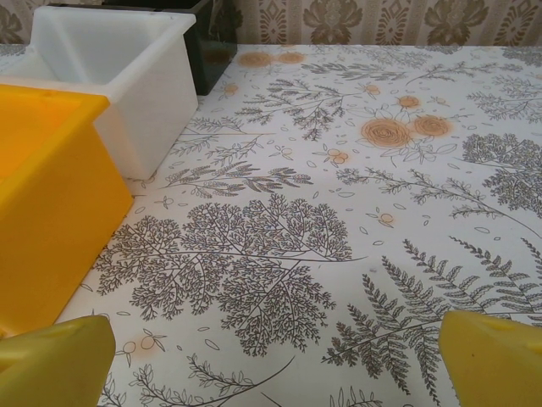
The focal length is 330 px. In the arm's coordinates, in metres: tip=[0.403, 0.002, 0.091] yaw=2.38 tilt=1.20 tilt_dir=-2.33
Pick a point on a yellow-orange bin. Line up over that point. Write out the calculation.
Yellow-orange bin: at (42, 195)
Going straight down, the gripper lands at: (282, 398)
Offset right in the picture ≈ -0.111 m
Offset up in the picture ≈ 0.074 m
Picture right, in the arm's axes = (cos(yaw), sin(yaw)) = (cos(2.38), sin(2.38)) = (-0.724, 0.690)
Picture up, in the arm's axes = (-sin(yaw), cos(yaw)) = (-0.690, -0.724)
Move = offset right * picture right + offset up * picture up = -0.111 * (-0.724, 0.690) + 0.074 * (-0.690, -0.724) = (0.029, -0.130) m
Target = tip + move = (0.403, 0.002) + (0.029, -0.130) = (0.432, -0.128) m
Distance to move = sqrt(0.029^2 + (-0.130)^2) = 0.133 m
Lined up to begin with (within 0.02 m)? 0.133 >= 0.02, so no
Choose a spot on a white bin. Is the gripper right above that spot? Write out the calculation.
White bin: at (118, 76)
Going straight down, the gripper lands at: (282, 398)
Offset right in the picture ≈ -0.090 m
Offset up in the picture ≈ 0.152 m
Picture right, in the arm's axes = (cos(yaw), sin(yaw)) = (cos(2.38), sin(2.38)) = (-0.724, 0.690)
Picture up, in the arm's axes = (-sin(yaw), cos(yaw)) = (-0.690, -0.724)
Move = offset right * picture right + offset up * picture up = -0.090 * (-0.724, 0.690) + 0.152 * (-0.690, -0.724) = (-0.040, -0.172) m
Target = tip + move = (0.403, 0.002) + (-0.040, -0.172) = (0.363, -0.170) m
Distance to move = sqrt((-0.040)^2 + (-0.172)^2) = 0.177 m
Lined up (within 0.02 m)? 0.177 >= 0.02, so no
